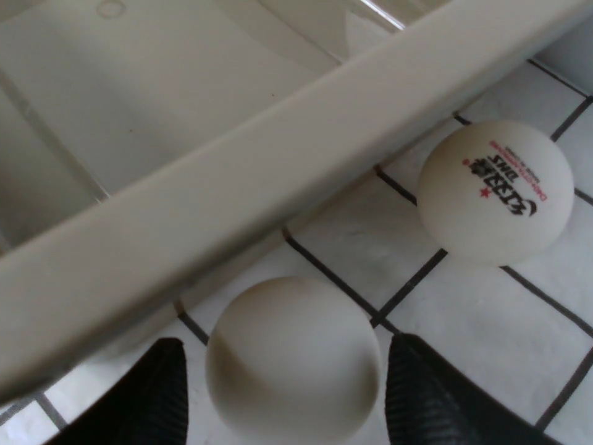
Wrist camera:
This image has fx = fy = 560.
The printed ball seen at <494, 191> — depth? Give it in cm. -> It's about 14.2 centimeters away.
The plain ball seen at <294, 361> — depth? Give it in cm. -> It's about 10.8 centimeters away.
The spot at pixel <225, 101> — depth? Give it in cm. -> It's about 19.5 centimeters away.
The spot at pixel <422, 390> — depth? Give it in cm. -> It's about 9.7 centimeters away.
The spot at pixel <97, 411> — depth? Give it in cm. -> It's about 8.4 centimeters away.
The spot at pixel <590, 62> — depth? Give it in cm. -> It's about 20.7 centimeters away.
